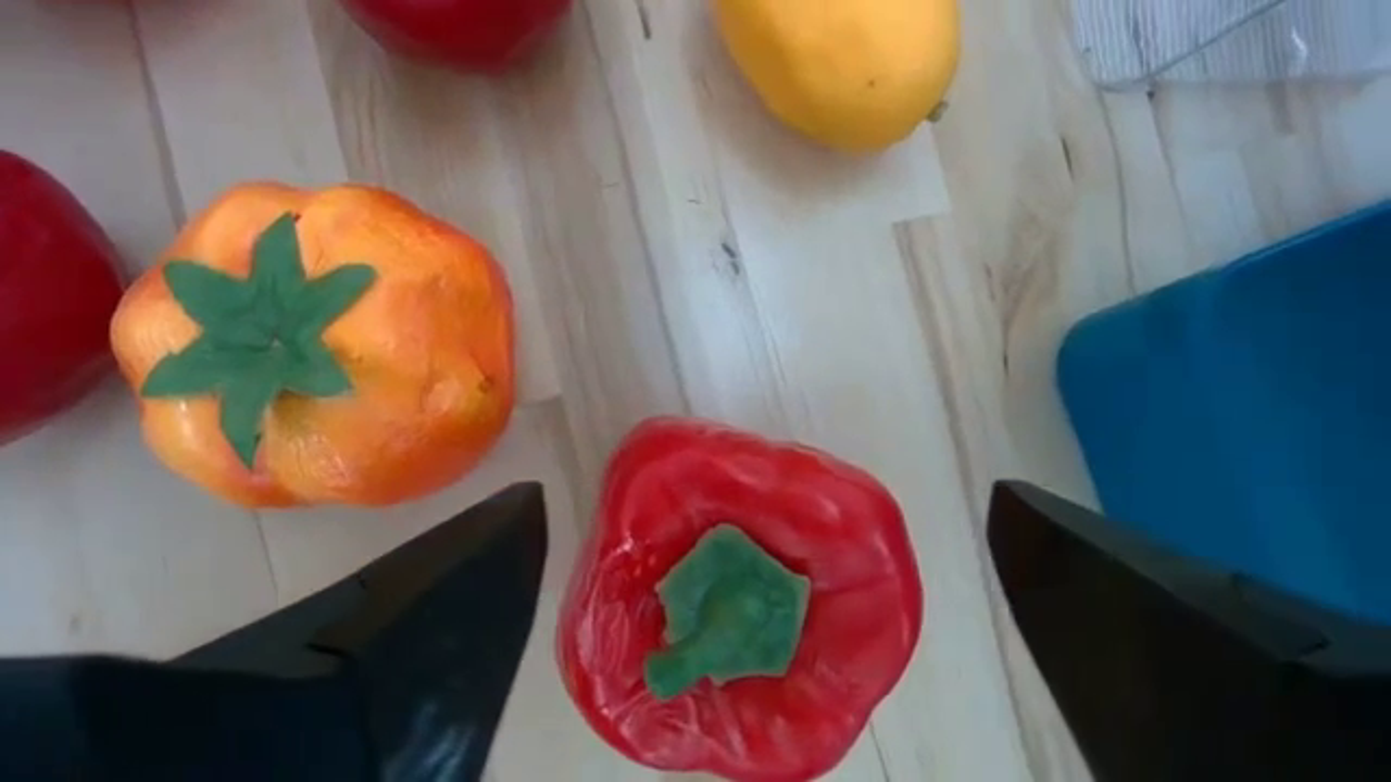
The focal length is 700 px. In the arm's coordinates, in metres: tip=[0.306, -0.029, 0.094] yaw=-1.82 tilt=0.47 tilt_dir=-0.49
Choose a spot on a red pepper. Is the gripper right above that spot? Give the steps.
Red pepper: at (740, 620)
Spot straight below the gripper: (744, 507)
Gap right in the picture ≈ -0.001 m
Gap up in the picture ≈ -0.020 m
Picture right, in the arm's axes = (cos(yaw), sin(yaw)) = (cos(-1.82), sin(-1.82)) = (-0.247, -0.969)
Picture up, in the arm's axes = (-sin(yaw), cos(yaw)) = (0.969, -0.247)
Move = gap right × picture right + gap up × picture up = -0.001 × (-0.247, -0.969) + (-0.020) × (0.969, -0.247) = (-0.019, 0.006) m
Target = tip + move = (0.306, -0.029) + (-0.019, 0.006) = (0.287, -0.023) m
Length of the move = √((-0.019)² + 0.006²) = 0.01992 m
Lined up (within 0.02 m)? 0.01992 < 0.02, so yes
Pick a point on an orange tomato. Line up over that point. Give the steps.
Orange tomato: at (316, 337)
Spot straight below the gripper: (744, 507)
Gap right in the picture ≈ -0.082 m
Gap up in the picture ≈ 0.032 m
Picture right, in the arm's axes = (cos(yaw), sin(yaw)) = (cos(-1.82), sin(-1.82)) = (-0.247, -0.969)
Picture up, in the arm's axes = (-sin(yaw), cos(yaw)) = (0.969, -0.247)
Move = gap right × picture right + gap up × picture up = -0.082 × (-0.247, -0.969) + 0.032 × (0.969, -0.247) = (0.051, 0.072) m
Target = tip + move = (0.306, -0.029) + (0.051, 0.072) = (0.357, 0.043) m
Length of the move = √(0.051² + 0.072²) = 0.088 m
Already lined up (within 0.02 m)? 0.088 ≥ 0.02, so no
